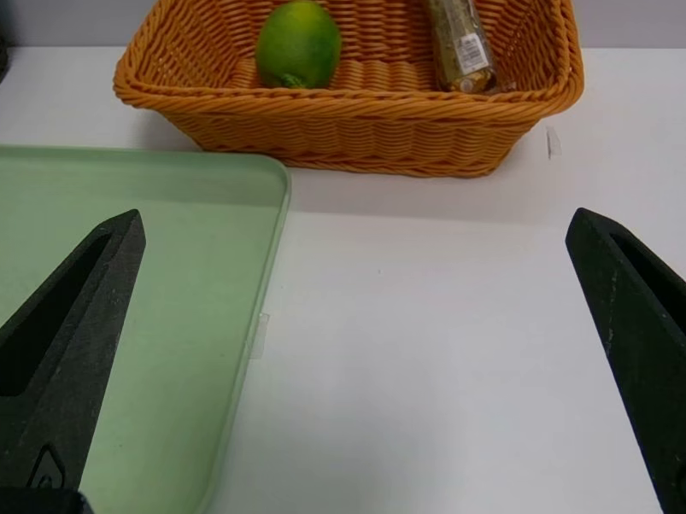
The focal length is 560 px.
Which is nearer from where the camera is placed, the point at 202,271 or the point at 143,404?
the point at 143,404

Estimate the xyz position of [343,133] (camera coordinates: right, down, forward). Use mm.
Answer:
(-1, -82, 369)

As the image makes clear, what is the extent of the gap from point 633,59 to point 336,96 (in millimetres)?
303

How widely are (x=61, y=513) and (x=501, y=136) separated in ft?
1.100

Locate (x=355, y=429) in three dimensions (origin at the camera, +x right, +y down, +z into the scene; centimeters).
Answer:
(0.6, 9.1, 29.2)

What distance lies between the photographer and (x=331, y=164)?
0.413 m

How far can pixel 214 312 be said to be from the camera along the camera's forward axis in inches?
13.48

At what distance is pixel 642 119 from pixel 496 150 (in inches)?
5.98

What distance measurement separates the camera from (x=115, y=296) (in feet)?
0.348

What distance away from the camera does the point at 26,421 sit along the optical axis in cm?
7.0

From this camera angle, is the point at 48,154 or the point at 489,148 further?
the point at 48,154

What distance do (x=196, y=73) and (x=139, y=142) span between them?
0.246ft

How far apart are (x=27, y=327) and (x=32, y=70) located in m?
0.561

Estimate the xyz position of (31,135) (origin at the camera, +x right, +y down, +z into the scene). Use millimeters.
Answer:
(-276, -108, 471)

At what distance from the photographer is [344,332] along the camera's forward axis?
1.088 ft

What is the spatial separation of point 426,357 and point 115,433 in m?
0.177

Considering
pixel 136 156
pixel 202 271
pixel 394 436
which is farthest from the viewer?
pixel 136 156

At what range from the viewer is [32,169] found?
0.436 meters

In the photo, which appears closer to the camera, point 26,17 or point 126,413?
point 126,413

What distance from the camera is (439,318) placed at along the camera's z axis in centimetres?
33.5

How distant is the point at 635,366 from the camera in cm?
10.2

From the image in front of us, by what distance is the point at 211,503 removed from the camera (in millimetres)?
271

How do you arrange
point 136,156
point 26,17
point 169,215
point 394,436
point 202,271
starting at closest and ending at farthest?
point 394,436
point 202,271
point 169,215
point 136,156
point 26,17
